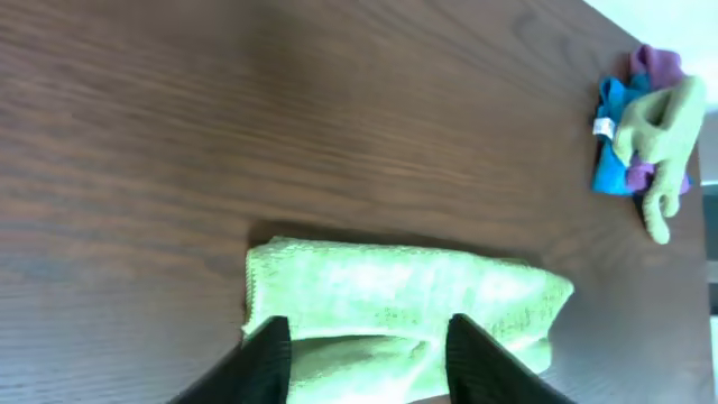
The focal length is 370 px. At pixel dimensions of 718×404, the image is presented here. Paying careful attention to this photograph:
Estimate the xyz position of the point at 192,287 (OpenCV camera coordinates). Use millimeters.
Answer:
(-97, 48, 206)

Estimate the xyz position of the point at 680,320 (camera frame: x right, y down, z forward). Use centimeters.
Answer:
(51.3, 18.9, 58.2)

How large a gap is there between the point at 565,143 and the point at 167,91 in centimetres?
42.0

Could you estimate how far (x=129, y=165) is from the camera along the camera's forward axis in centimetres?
19.4

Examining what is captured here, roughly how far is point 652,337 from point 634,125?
0.315 m

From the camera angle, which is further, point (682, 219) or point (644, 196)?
point (682, 219)

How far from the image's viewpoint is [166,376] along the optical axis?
0.197 metres

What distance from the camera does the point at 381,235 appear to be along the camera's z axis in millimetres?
280

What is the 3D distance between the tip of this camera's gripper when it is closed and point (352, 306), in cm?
14.8

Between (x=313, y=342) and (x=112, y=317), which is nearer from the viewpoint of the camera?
(x=112, y=317)

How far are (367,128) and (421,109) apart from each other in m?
0.061

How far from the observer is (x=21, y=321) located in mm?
167

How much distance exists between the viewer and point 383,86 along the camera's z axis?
290mm

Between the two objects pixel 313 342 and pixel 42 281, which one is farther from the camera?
pixel 313 342

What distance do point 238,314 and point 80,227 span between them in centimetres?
9.5

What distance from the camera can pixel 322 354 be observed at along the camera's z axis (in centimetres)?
22.9

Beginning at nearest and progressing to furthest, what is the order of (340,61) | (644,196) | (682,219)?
(340,61), (644,196), (682,219)

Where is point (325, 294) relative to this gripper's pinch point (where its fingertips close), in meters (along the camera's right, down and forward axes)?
(-0.022, 0.024, 0.136)

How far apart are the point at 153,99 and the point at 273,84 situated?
73mm

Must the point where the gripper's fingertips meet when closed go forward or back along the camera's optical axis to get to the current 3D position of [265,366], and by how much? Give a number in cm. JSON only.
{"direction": "back", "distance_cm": 2.1}

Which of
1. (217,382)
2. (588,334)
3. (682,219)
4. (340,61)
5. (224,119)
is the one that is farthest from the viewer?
(682,219)

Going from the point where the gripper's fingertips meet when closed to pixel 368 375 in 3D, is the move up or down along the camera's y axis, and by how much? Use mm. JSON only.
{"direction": "down", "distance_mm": 76}

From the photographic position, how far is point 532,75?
404 millimetres

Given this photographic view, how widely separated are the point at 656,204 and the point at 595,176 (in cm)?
11.9

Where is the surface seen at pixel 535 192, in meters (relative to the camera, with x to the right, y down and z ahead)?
(0.187, -0.012, 0.391)

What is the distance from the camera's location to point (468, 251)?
12.97 inches

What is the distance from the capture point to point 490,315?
31.2 cm
